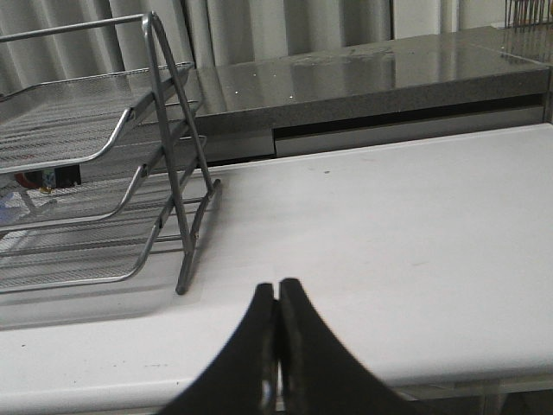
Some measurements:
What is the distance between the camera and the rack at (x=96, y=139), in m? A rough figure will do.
0.42 metres.

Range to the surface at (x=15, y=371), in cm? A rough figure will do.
38 centimetres.

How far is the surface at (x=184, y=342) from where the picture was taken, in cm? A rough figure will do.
38 centimetres.

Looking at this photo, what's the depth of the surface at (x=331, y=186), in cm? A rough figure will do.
63 centimetres.

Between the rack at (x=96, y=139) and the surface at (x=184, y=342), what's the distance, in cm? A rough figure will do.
21 centimetres.

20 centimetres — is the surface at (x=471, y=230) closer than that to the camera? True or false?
False.

